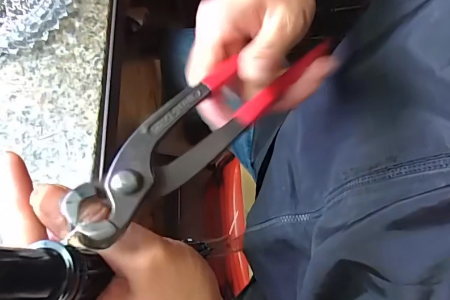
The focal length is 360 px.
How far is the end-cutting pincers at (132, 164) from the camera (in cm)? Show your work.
Edges: (75, 247), (321, 43)
Real size: about 16.7 cm
Size in the image = sqrt((321 - 75)^2 + (247 - 43)^2) = 320 px
Distance = focal length * real size / size in the image = 360 * 16.7 / 320 = 18.8 cm
